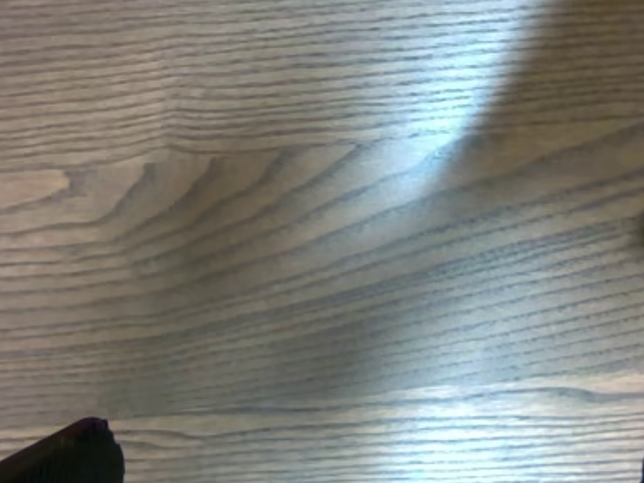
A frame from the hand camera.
What's the depth of the spot at (x=571, y=71) in this frame (centimeters)?
23.8cm
How far away does the spot at (x=250, y=43) sit from the point where this was shot (centimeters)?
24.8cm
Could you work out the distance between the spot at (x=514, y=110) and the spot at (x=430, y=209) (centimeters)?
5.8cm
What depth does the camera see the spot at (x=238, y=372) at (centimeters)?
27.3cm
Need depth of the spot at (x=204, y=16) from the camera. Answer in centimeters.
24.8cm
